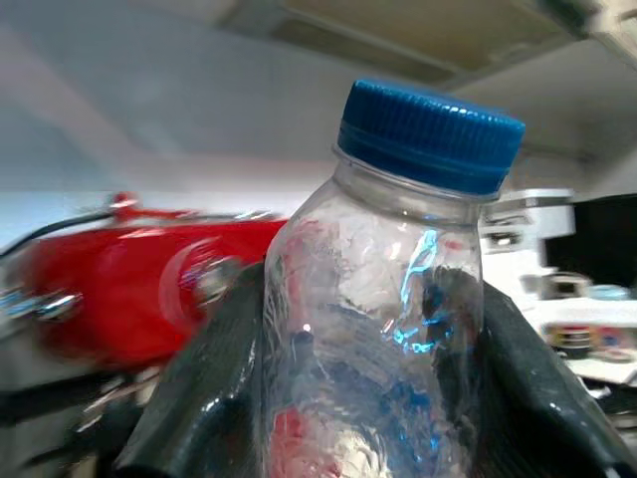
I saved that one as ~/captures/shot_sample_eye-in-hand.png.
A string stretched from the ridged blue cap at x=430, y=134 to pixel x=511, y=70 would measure 93 cm.
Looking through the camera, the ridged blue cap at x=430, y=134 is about 6 cm away.
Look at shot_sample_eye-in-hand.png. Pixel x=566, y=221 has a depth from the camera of 99 cm.
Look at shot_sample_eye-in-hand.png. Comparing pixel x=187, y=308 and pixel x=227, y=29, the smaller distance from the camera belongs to pixel x=187, y=308.
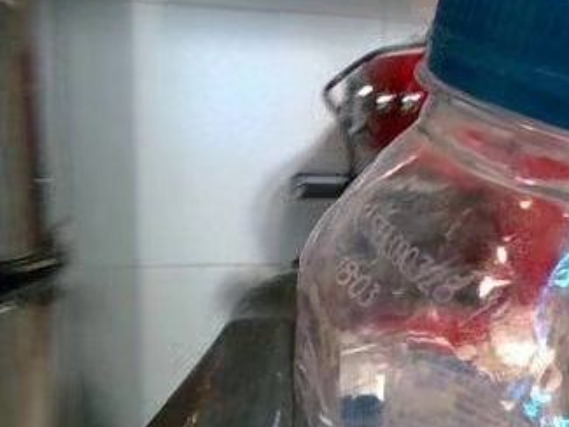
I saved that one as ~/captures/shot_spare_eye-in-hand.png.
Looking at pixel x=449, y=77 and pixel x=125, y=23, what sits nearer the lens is pixel x=449, y=77.
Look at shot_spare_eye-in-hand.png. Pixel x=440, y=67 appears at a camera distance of 7 cm.
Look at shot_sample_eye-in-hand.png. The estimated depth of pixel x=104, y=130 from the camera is 48 cm.
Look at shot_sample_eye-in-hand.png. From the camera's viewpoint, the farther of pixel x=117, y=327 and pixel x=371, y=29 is pixel x=371, y=29.
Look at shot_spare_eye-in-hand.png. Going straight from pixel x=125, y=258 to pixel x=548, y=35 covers 73 cm.
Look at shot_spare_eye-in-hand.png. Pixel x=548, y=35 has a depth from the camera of 6 cm.
